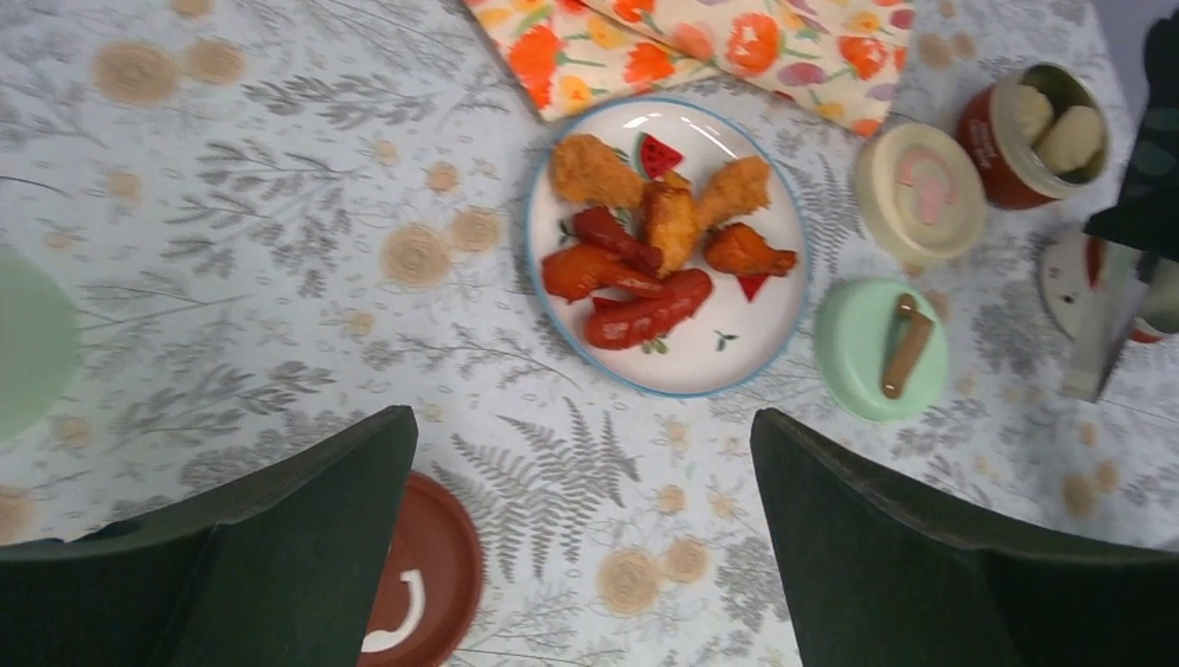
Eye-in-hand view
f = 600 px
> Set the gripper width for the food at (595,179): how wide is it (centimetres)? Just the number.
3.8
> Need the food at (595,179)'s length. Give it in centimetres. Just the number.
5.4
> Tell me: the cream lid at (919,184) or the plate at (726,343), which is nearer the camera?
plate
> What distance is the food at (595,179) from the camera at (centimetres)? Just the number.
36.9
